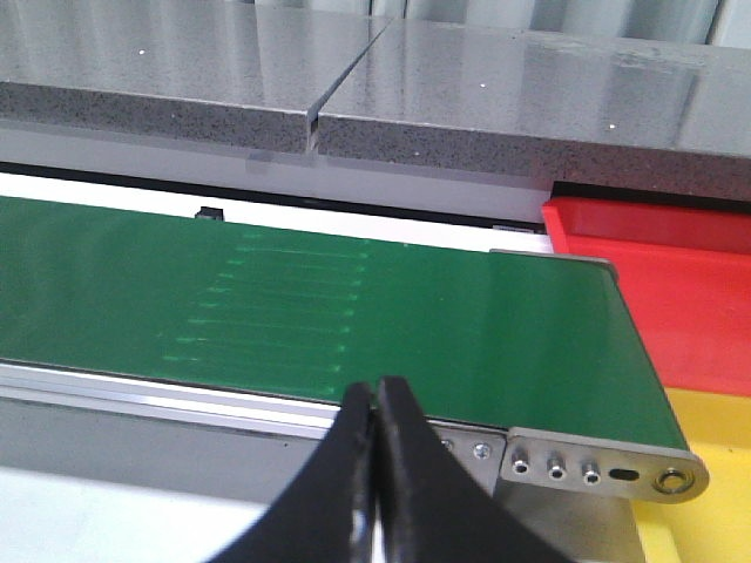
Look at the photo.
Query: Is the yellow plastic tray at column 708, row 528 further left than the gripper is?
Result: no
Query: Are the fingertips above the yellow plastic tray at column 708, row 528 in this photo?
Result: Yes.
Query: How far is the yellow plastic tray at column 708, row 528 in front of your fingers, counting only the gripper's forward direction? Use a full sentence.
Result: The fingertips would draw level with the yellow plastic tray at column 708, row 528 after a forward move of 4.9 in.
